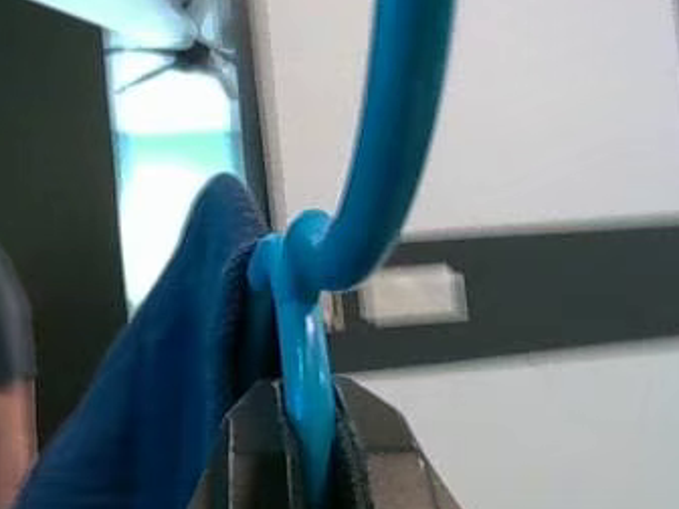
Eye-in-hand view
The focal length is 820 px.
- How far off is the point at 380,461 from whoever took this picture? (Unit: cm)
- approximately 8.2 cm
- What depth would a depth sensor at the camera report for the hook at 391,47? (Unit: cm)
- approximately 6.7 cm
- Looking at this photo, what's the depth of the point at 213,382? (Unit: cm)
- approximately 12.2 cm
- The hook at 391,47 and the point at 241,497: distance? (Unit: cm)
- approximately 4.2 cm
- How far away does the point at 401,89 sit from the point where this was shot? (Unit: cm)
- approximately 6.9 cm
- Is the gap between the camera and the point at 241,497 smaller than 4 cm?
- no
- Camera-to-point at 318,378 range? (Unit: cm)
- approximately 9.1 cm
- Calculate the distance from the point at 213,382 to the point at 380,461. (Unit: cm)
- approximately 4.6 cm
